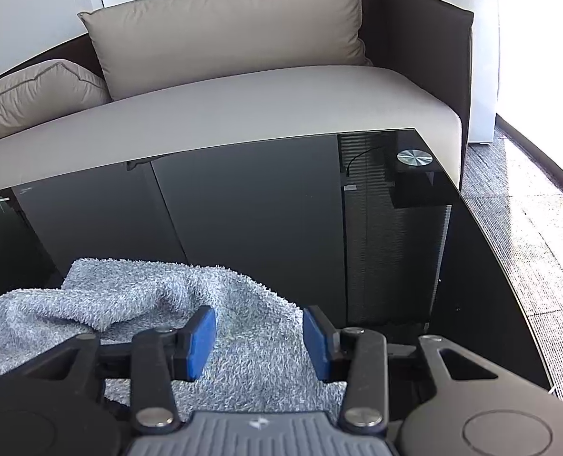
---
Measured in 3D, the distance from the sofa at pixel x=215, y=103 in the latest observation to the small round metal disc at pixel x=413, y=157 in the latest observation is 21 inches.
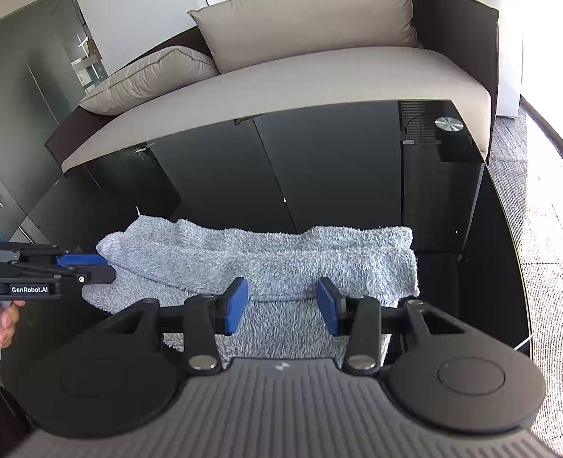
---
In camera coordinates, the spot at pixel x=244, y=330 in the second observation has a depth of 6 inches.
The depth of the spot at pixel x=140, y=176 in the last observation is 17 inches.
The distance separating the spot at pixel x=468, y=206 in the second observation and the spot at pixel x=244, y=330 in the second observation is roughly 8 inches.
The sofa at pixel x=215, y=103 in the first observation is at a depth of 29 inches.
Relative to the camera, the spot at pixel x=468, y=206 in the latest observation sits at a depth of 7 inches.
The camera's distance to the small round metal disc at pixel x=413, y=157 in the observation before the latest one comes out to 13 inches.
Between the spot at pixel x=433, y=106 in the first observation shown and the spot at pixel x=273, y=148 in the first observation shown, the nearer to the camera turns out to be the spot at pixel x=273, y=148 in the first observation shown.
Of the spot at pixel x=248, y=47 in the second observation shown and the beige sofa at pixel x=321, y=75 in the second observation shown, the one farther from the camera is the spot at pixel x=248, y=47 in the second observation shown.
